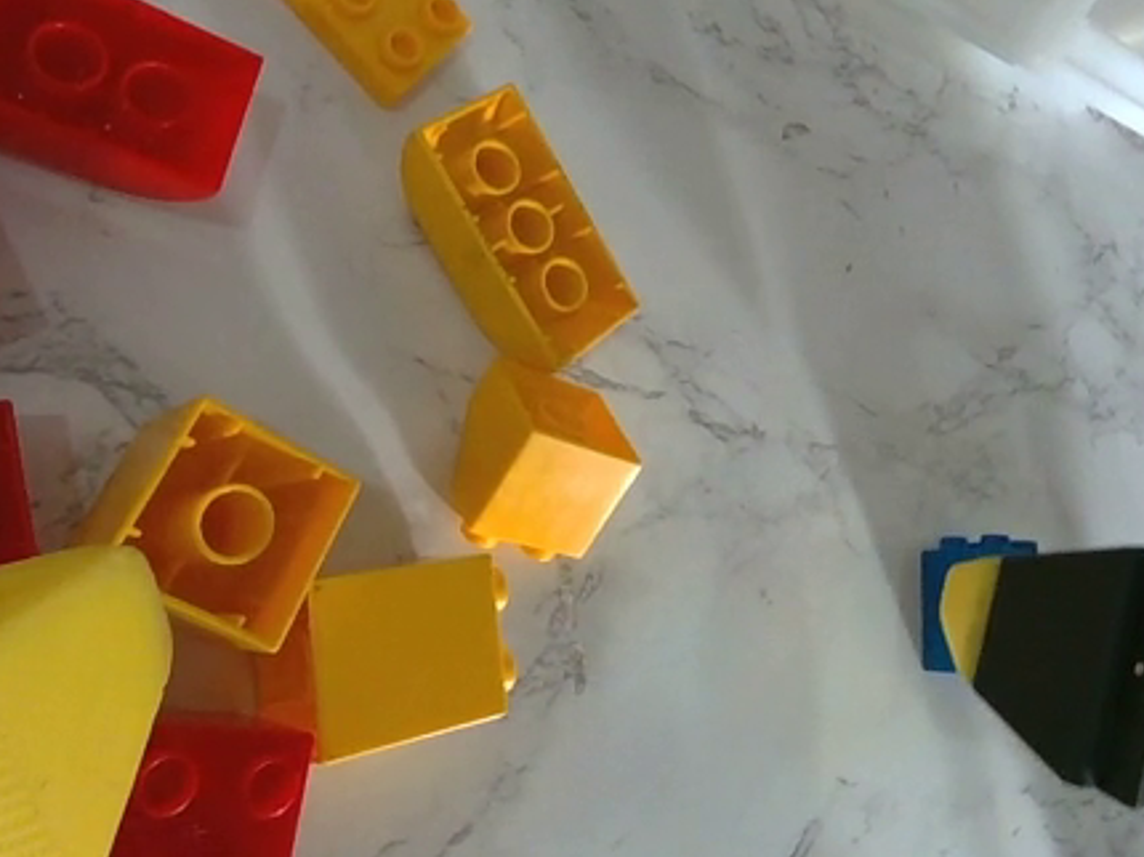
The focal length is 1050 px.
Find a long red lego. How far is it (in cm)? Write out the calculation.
Position in the image: (73, 75)
Opposite edges: (62, 171), (143, 0)
Size in pixels = sqrt((143 - 62)^2 + (171 - 0)^2) = 189 px
Physical size ≈ 3.6 cm
Distance = focal length * physical size / size in pixels = 1050 * 3.6 / 189 = 20.0 cm
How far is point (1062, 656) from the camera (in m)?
0.257
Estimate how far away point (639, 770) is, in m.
0.258
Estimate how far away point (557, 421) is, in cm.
23.5
